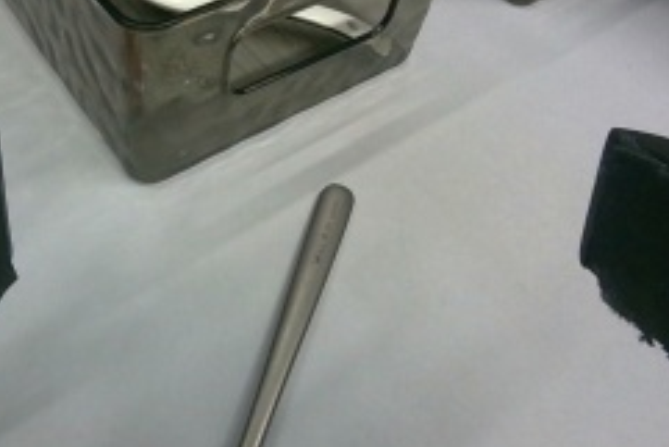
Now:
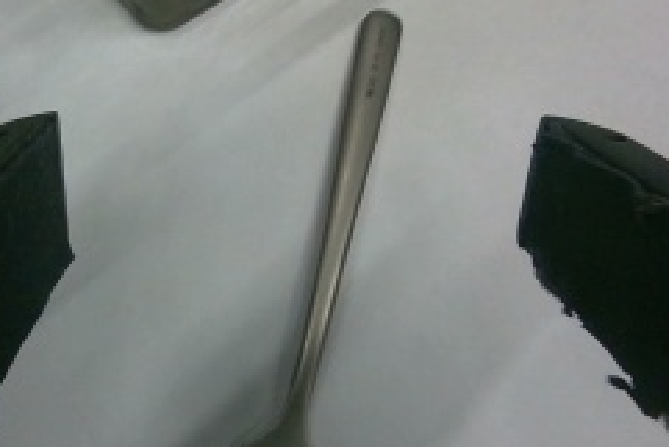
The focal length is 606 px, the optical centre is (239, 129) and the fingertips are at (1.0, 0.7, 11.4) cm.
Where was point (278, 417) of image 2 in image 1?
out of view
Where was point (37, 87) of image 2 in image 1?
[31, 222]
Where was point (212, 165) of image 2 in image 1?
[171, 309]
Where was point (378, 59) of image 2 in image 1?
[329, 229]
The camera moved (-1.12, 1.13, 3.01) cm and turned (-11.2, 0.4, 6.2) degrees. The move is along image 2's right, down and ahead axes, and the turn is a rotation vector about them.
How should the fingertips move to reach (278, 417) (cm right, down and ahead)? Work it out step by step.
Same point in image 1: out of view, so can't triangulate
Depth: about 13.8 cm
Right of the camera = (x - centre x) * depth / focal length = (278 - 239) * 13.8 / 606 = 0.9 cm
Down from the camera = (y - centre y) * depth / focal length = (417 - 129) * 13.8 / 606 = 6.6 cm
Offset = (right, down, depth) - fingertips = (0.9, 6.6, 13.8) - (1.0, 0.7, 11.4) = (-0.1, 5.9, 2.4) cm
Between the fingers? no
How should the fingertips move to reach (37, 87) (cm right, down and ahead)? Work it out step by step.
Same point in image 1: (31, 222)
Lens distortion: small
Without the rotation = (31, 222) rotated by (11.2, -0.4, -6.2) degrees = (34, 125)
Parallax in y = 125 - 87 = 38 px
Pixels from centre = 125 - 129 = -4 px
Depth = (focal length * move down - pixels from centre * move ahead) / parallax = (606 * 1.13 - (-4) * 3.01) / 38 = (684.78 - (-12.04)) / 38 = 696.82 / 38 = 18.3 cm
Right of the camera = (x - centre x) * depth / focal length = (37 - 239) * 18.3 / 606 = -6.1 cm
Down from the camera = (y - centre y) * depth / focal length = (87 - 129) * 18.3 / 606 = -1.3 cm
Offset = (right, down, depth) - fingertips = (-6.1, -1.3, 18.3) - (1.0, 0.7, 11.4) = (-7.1, -2.0, 6.9) cm
Between the fingers? no
